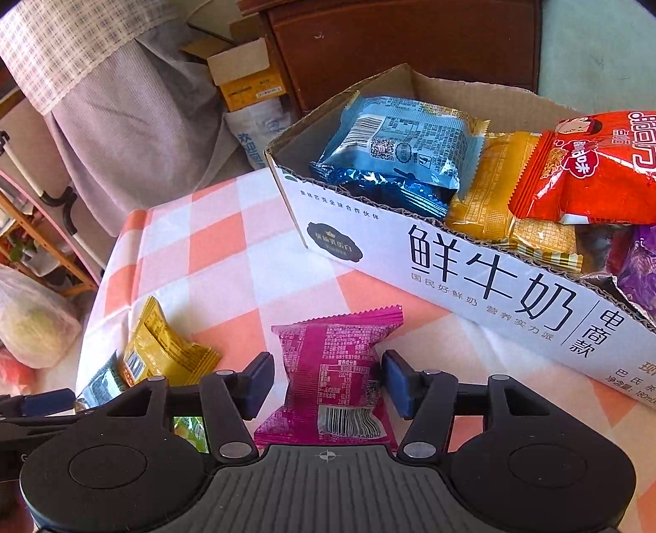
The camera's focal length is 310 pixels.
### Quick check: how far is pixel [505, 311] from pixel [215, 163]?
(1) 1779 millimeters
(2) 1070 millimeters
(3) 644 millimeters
3

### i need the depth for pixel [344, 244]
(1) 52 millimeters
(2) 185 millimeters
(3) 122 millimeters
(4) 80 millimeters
2

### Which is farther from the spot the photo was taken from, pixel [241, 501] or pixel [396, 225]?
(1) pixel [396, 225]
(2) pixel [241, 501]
1

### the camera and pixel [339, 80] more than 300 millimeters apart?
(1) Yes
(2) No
1

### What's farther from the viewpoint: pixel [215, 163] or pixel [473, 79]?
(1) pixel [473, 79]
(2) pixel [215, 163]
2

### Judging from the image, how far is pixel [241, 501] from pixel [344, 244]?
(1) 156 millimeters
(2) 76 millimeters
1

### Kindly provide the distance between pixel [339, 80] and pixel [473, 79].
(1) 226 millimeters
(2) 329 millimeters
1

